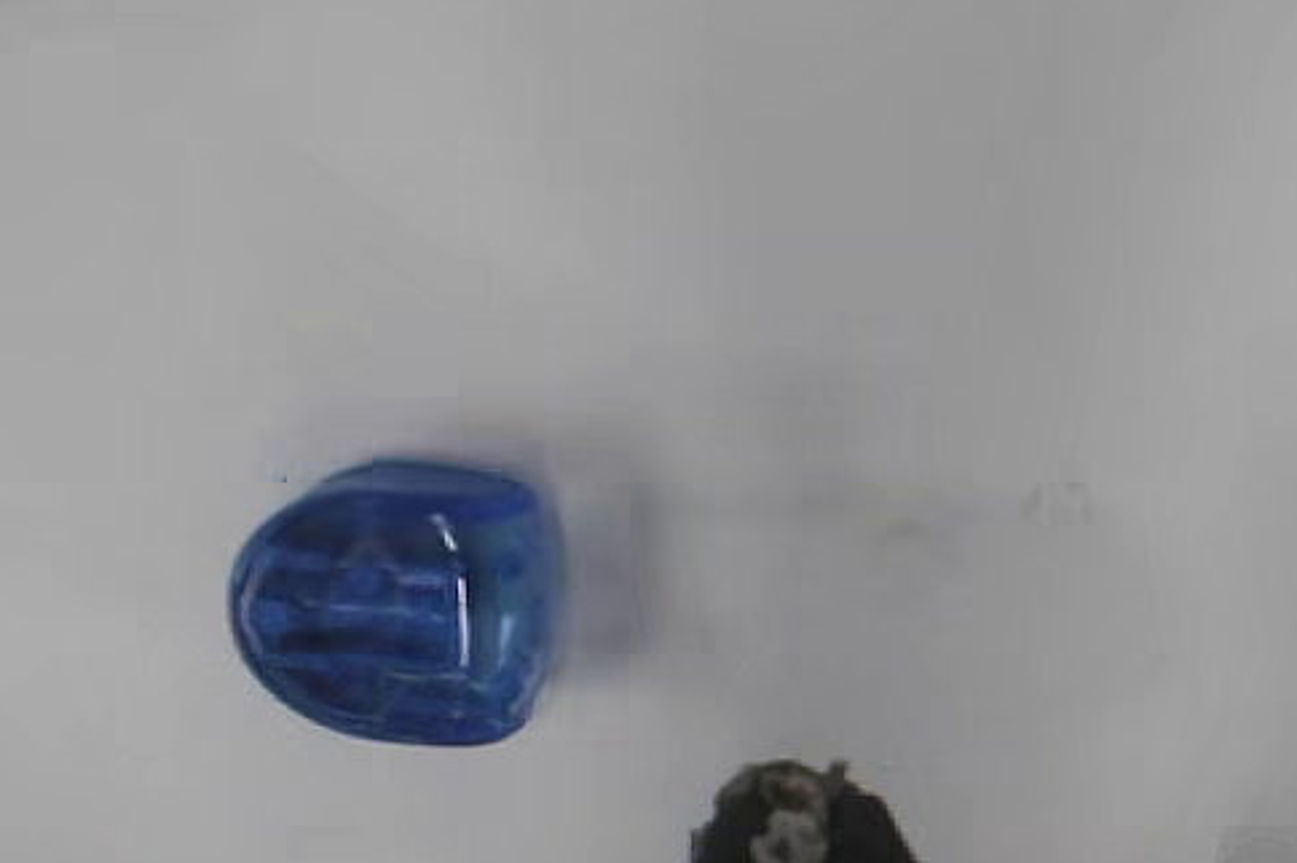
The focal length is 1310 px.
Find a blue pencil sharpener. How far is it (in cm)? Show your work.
Location: (395, 601)
Edges: (228, 589), (559, 611)
Size in the image = sqrt((559 - 228)**2 + (611 - 589)**2) = 332 px
Real size ~ 4.3 cm
Depth = focal length * real size / size in the image = 1310 * 4.3 / 332 = 17.0 cm
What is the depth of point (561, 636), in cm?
19.5
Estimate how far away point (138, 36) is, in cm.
16.7
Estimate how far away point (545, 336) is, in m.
0.179
